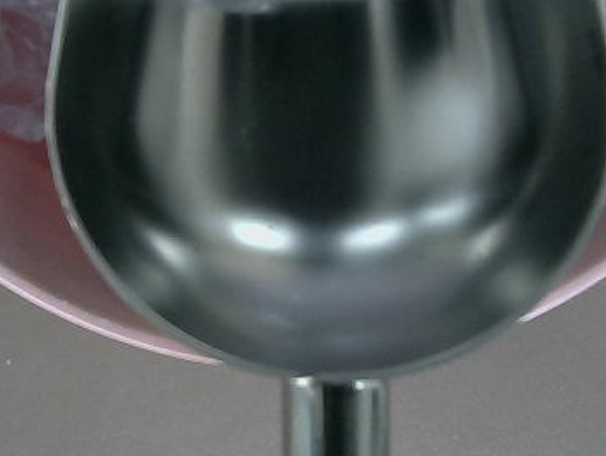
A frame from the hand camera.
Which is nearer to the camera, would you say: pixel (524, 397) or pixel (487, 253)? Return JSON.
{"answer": "pixel (487, 253)"}
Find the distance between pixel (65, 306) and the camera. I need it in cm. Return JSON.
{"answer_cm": 15}
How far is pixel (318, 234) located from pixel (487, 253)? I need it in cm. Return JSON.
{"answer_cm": 3}
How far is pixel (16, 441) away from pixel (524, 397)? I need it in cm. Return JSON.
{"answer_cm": 17}
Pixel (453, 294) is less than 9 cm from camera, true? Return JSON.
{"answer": false}
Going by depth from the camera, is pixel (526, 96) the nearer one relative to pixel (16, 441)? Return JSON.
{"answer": true}
